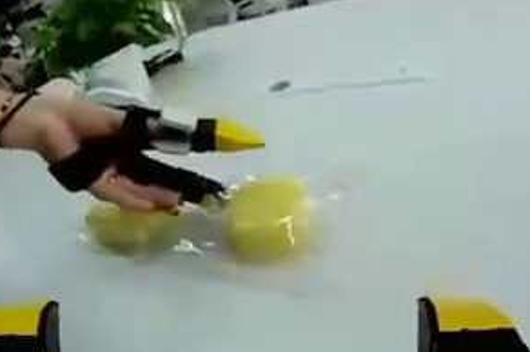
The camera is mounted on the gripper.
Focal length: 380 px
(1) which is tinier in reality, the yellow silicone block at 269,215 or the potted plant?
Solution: the yellow silicone block
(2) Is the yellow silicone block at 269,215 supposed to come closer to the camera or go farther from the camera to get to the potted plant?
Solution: farther
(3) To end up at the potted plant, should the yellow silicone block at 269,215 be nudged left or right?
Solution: left
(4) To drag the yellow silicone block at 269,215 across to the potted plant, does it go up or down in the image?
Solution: up
